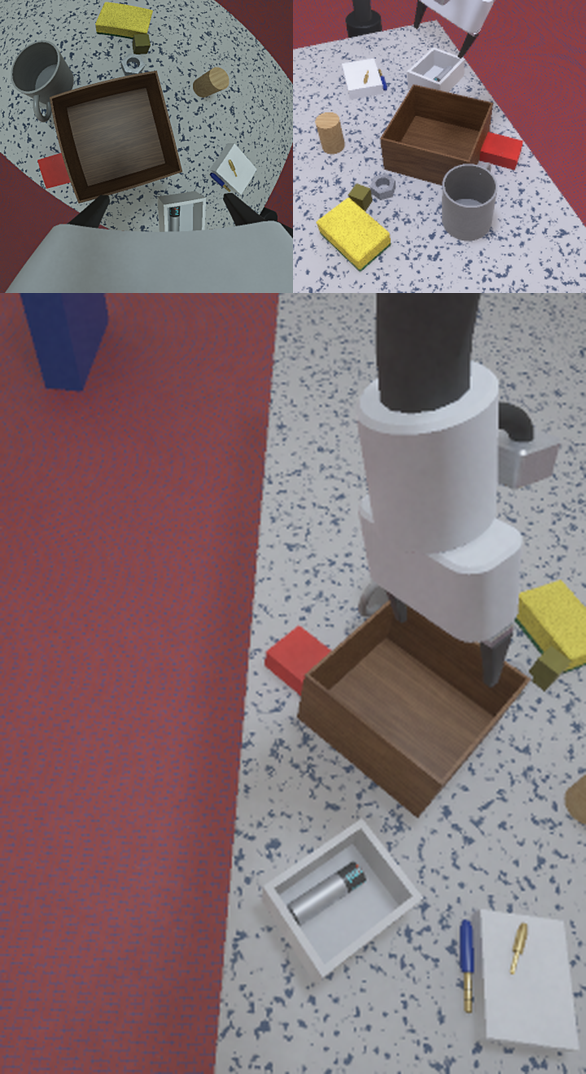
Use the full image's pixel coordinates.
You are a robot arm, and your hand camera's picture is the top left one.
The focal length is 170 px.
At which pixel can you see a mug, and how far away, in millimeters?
[38,71], 262 millimeters

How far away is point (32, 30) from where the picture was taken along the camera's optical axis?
0.855ft

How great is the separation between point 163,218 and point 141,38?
1.070ft

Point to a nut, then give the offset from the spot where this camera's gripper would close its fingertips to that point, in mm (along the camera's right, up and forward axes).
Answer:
[134, 59], offset (-39, 200, 178)

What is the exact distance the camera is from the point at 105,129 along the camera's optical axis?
0.30 meters

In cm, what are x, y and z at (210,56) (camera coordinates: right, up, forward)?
(14.0, 20.5, 33.3)

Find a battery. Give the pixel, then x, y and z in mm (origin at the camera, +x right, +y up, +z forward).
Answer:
[174, 219], at (52, -142, 310)

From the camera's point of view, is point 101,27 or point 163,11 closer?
point 101,27

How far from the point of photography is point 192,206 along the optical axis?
337 mm

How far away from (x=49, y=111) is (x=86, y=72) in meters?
0.10

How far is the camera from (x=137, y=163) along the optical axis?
0.31 meters

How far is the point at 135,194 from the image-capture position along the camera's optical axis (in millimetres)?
319

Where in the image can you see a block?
(54, 171)

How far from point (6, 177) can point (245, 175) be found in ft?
3.93

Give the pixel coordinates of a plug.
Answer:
(232,167)

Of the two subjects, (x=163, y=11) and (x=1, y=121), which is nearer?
(x=1, y=121)

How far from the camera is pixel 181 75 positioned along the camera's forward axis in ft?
1.06

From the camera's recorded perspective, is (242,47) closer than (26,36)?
No

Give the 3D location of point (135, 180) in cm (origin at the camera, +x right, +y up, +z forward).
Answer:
(-1.7, -5.2, 25.5)

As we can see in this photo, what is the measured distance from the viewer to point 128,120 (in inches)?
12.08

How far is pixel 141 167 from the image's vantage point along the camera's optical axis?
31.5 centimetres

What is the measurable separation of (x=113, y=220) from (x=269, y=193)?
0.41 meters

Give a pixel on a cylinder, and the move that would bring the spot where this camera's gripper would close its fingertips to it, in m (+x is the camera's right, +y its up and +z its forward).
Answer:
[211,82], offset (0.094, 0.147, 0.146)
